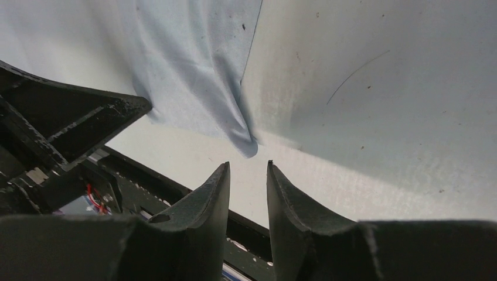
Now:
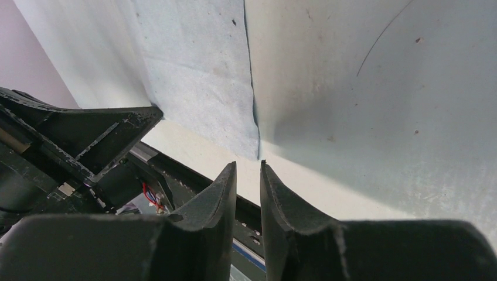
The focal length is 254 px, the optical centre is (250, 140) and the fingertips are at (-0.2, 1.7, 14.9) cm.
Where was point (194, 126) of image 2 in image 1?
[179, 124]
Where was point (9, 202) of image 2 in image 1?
out of view
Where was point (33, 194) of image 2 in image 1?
out of view
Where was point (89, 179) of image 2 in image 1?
[61, 167]
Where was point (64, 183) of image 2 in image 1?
[35, 168]
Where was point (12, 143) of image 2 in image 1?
out of view
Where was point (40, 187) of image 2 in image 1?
[0, 168]
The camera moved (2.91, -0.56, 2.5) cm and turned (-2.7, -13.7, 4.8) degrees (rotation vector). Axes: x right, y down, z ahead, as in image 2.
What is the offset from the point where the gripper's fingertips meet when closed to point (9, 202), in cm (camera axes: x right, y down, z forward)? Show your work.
In image 1: out of view, so can't triangulate
Depth by eye ≈ 19.1 cm
Right of the camera ≈ -18.4 cm
Down from the camera ≈ 4.7 cm
From the fingertips = (right, down, depth) − fingertips = (-18.4, 4.7, 19.1) − (-0.2, 1.7, 14.9) = (-18.2, 3.0, 4.2) cm
Between the fingers? no
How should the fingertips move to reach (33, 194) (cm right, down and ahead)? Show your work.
In image 1: out of view, so can't triangulate
Depth by eye ≈ 19.9 cm
Right of the camera ≈ -17.3 cm
Down from the camera ≈ 4.3 cm
From the fingertips = (right, down, depth) − fingertips = (-17.3, 4.3, 19.9) − (-0.2, 1.7, 14.9) = (-17.1, 2.6, 5.0) cm
Between the fingers? no
